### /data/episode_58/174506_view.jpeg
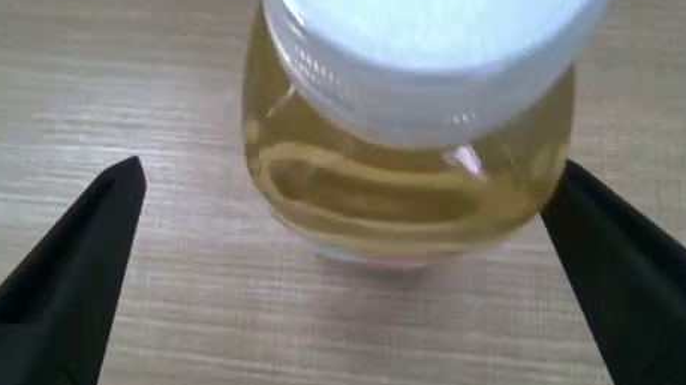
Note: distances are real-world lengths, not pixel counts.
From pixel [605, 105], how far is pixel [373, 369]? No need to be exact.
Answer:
roughly 17 centimeters
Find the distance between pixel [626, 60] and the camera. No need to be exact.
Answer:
roughly 25 centimeters
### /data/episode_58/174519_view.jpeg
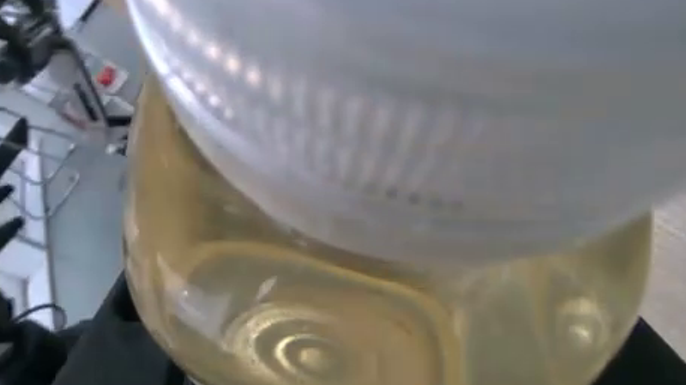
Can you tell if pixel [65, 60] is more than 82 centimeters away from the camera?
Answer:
yes
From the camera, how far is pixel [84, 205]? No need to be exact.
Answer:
roughly 259 centimeters
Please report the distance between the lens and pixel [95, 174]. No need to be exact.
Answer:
roughly 271 centimeters
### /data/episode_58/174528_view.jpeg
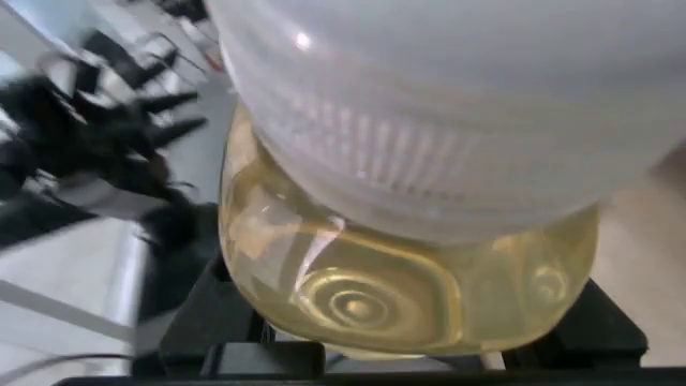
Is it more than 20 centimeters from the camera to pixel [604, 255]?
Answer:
yes
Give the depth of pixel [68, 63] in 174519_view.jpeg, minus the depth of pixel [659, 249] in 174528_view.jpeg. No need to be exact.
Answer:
138 centimeters
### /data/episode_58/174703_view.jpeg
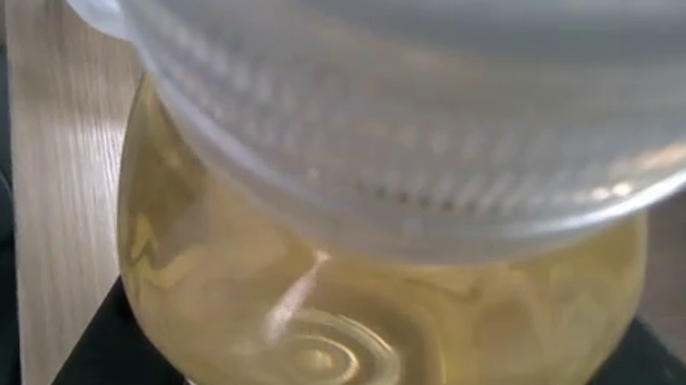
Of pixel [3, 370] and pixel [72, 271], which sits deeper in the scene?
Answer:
pixel [3, 370]
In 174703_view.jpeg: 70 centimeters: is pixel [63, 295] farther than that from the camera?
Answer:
no
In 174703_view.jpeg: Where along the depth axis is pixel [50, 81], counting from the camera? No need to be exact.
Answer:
roughly 35 centimeters
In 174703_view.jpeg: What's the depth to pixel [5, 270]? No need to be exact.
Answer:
roughly 88 centimeters
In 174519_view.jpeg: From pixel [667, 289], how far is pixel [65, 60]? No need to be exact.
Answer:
roughly 196 centimeters
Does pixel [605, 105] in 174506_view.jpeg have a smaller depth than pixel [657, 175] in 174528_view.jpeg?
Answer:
yes
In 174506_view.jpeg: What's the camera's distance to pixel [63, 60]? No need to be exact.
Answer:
roughly 26 centimeters
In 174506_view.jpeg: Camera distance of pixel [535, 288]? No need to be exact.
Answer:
roughly 23 centimeters
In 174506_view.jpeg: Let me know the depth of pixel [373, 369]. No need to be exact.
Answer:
roughly 22 centimeters
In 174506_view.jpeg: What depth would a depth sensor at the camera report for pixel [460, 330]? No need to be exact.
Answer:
roughly 23 centimeters
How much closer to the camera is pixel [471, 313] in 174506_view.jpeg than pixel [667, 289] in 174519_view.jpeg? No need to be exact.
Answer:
12 centimeters
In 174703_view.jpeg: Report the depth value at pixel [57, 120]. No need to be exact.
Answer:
roughly 34 centimeters
